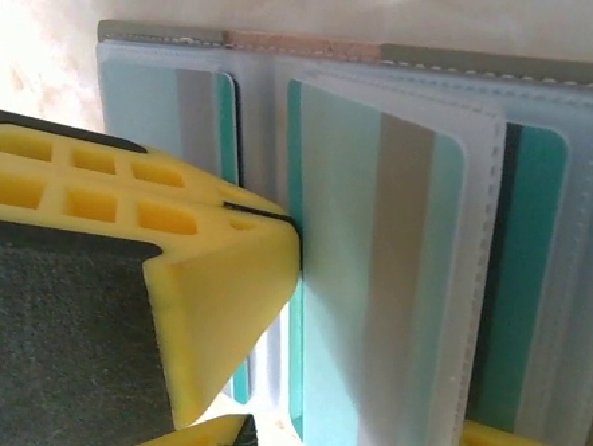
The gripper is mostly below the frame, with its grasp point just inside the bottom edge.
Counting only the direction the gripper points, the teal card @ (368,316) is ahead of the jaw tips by 0.3 inches.
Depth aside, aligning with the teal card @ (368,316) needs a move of 0.2 inches right and 0.9 inches up.
